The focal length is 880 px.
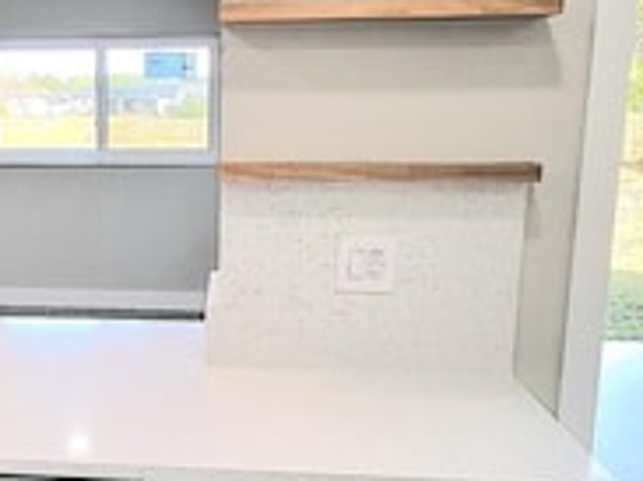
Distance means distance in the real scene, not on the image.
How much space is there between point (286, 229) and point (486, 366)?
1.67 ft

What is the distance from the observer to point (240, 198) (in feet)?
6.00

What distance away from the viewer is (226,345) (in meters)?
1.90

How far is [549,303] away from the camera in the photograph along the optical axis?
1.95 metres

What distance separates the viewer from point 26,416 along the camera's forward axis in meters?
1.51

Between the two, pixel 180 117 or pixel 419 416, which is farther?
pixel 180 117

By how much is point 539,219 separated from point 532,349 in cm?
28

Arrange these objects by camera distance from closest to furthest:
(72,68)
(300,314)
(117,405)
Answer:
(117,405)
(300,314)
(72,68)

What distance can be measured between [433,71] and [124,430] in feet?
3.04

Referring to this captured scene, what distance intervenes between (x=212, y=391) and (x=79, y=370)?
31cm

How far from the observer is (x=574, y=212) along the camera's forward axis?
1.92 metres

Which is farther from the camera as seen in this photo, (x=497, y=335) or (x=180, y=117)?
(x=180, y=117)

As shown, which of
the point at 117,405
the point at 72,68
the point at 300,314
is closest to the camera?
the point at 117,405

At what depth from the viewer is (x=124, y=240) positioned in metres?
6.11

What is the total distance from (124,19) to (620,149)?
4.70 metres

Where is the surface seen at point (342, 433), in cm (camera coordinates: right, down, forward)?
(2, 34, 155)

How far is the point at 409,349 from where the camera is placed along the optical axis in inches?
75.9

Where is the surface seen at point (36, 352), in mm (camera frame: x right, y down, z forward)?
(-661, 260, 1927)

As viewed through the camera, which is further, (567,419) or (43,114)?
(43,114)

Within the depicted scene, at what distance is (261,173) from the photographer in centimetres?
178

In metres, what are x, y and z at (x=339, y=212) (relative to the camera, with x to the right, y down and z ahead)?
(0.02, -0.05, 1.86)

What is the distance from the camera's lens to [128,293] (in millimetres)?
6149

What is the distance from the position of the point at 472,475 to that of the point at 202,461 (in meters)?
0.41
